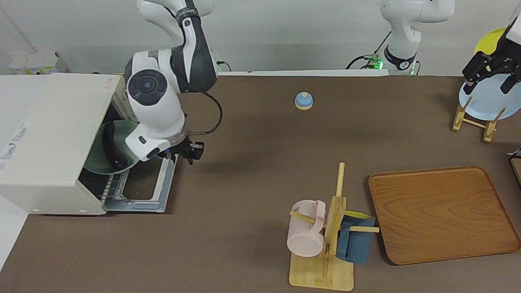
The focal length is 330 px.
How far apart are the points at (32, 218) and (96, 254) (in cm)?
22.1
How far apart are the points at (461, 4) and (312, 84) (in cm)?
108.0
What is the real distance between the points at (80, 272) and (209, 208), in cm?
34.3
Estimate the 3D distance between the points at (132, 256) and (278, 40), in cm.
137.0
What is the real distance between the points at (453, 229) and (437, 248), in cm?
7.9
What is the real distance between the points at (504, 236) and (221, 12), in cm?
154.6
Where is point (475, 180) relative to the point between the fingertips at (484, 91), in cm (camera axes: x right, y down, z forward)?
12.0, 23.2, 25.3
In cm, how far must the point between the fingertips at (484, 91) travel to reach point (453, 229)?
38.9
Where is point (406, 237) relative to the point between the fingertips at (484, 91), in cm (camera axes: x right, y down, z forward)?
-12.7, 37.1, 14.3
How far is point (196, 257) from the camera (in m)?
0.853
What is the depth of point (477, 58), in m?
0.658
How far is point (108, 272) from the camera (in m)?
0.825
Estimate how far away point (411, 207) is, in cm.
93.7
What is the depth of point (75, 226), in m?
0.891
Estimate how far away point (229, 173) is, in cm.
99.6
